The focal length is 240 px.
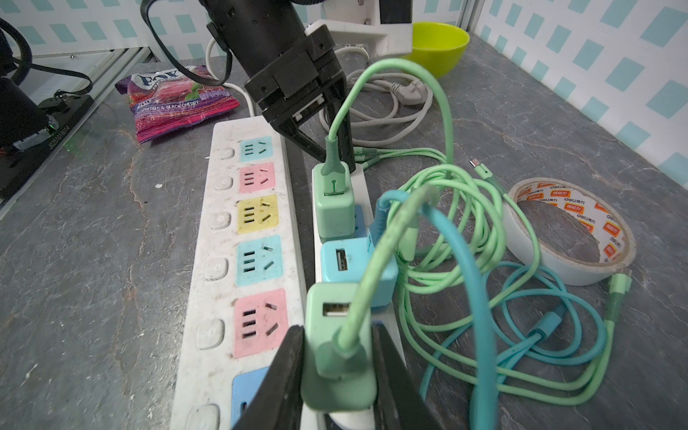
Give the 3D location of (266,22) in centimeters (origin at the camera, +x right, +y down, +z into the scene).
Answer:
(-5.0, -12.1, 16.8)

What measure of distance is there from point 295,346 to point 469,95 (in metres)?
0.41

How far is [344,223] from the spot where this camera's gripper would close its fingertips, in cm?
8.4

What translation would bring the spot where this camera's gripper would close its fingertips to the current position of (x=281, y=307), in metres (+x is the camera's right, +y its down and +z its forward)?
(-0.039, 0.011, 0.065)

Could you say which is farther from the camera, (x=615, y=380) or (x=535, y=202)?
(x=535, y=202)

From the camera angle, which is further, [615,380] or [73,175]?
[73,175]

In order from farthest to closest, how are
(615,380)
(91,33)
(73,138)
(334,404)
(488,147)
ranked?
(91,33), (73,138), (488,147), (615,380), (334,404)

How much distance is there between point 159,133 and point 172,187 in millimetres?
91

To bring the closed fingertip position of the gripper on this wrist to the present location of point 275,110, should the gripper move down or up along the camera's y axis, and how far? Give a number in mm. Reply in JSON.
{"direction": "up", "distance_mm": 119}

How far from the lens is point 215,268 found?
17.6 cm

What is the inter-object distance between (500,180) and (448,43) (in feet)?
0.81

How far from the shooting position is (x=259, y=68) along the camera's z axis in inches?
7.10

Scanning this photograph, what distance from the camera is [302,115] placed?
194 mm

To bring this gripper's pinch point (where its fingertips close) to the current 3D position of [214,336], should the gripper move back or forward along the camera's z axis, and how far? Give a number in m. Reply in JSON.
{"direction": "forward", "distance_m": 0.054}

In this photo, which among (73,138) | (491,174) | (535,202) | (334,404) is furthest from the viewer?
(73,138)

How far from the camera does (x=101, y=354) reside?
17.3 centimetres

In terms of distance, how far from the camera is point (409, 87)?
340 mm

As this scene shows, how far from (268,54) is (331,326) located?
176mm

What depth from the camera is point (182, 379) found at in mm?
138

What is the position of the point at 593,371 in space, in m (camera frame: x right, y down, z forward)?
(0.166, 0.100, 0.157)

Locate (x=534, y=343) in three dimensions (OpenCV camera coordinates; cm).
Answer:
(13.1, 8.4, 16.0)

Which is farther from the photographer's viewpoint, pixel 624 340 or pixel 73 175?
pixel 73 175

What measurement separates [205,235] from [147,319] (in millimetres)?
73

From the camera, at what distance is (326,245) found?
0.456 ft

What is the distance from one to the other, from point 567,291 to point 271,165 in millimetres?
277

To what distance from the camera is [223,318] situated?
15.7 centimetres

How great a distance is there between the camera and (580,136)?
0.996ft
